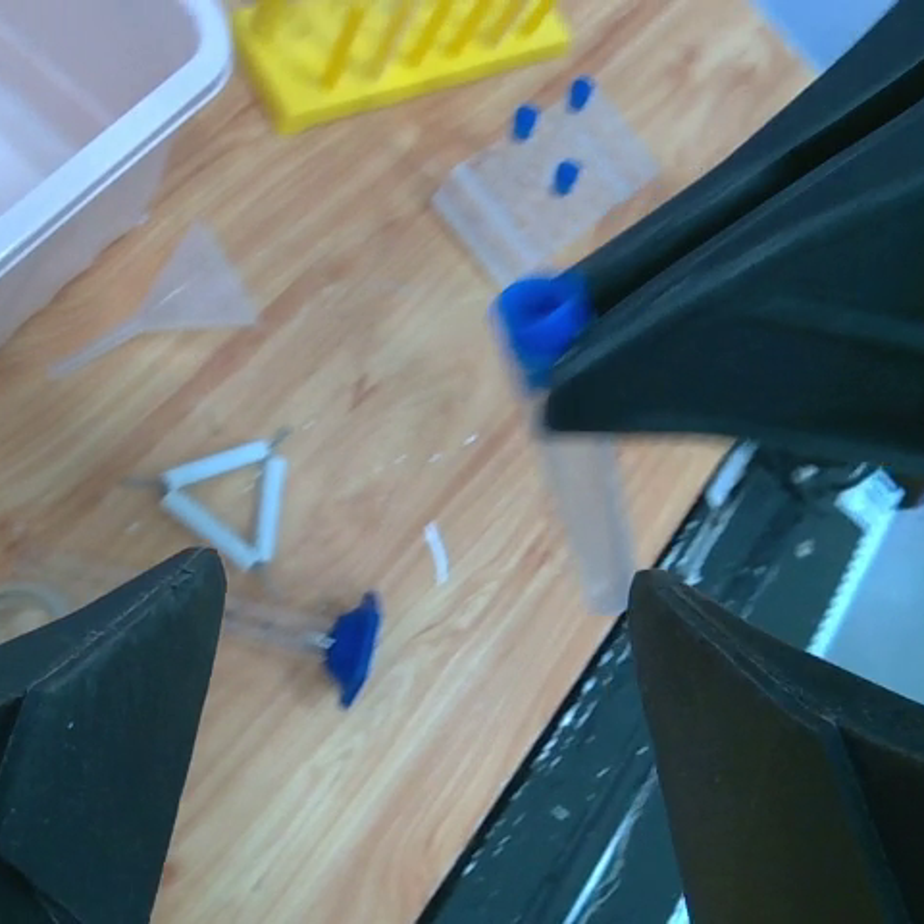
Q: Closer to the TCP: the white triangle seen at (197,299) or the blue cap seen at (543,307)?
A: the blue cap
